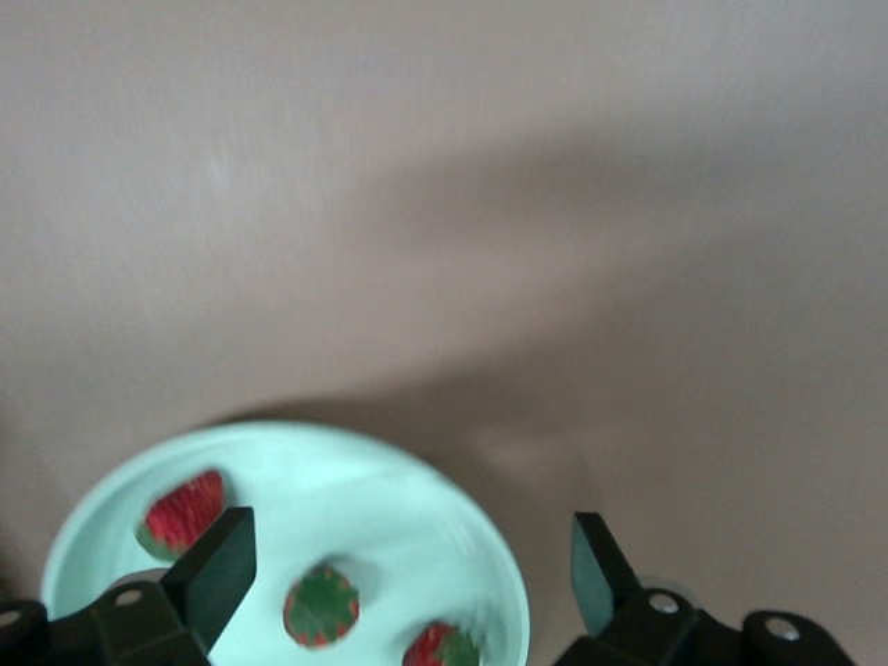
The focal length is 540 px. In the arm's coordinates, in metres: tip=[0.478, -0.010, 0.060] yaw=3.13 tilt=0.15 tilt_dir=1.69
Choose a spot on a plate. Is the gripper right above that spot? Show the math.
Plate: at (337, 498)
Spot straight below the gripper: (420, 459)
Gap right in the picture: about -0.037 m
Gap up in the picture: about -0.022 m
Picture right, in the arm's axes = (cos(yaw), sin(yaw)) = (cos(3.13), sin(3.13)) = (-1.000, 0.012)
Picture up, in the arm's axes = (-sin(yaw), cos(yaw)) = (-0.012, -1.000)
Move = gap right * picture right + gap up * picture up = -0.037 * (-1.000, 0.012) + (-0.022) * (-0.012, -1.000) = (0.037, 0.022) m
New position = tip + move = (0.478, -0.010) + (0.037, 0.022) = (0.515, 0.012) m
Distance to move = sqrt(0.037^2 + 0.022^2) = 0.043 m
Lined up (within 0.02 m)? 0.043 >= 0.02, so no
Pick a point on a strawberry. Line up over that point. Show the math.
Strawberry: at (181, 516)
Spot straight below the gripper: (420, 459)
Gap right in the picture: about -0.095 m
Gap up in the picture: about -0.016 m
Picture right, in the arm's axes = (cos(yaw), sin(yaw)) = (cos(3.13), sin(3.13)) = (-1.000, 0.012)
Picture up, in the arm's axes = (-sin(yaw), cos(yaw)) = (-0.012, -1.000)
Move = gap right * picture right + gap up * picture up = -0.095 * (-1.000, 0.012) + (-0.016) * (-0.012, -1.000) = (0.095, 0.015) m
New position = tip + move = (0.478, -0.010) + (0.095, 0.015) = (0.573, 0.005) m
Distance to move = sqrt(0.095^2 + 0.015^2) = 0.096 m
Lined up to begin with (within 0.02 m)? 0.096 >= 0.02, so no
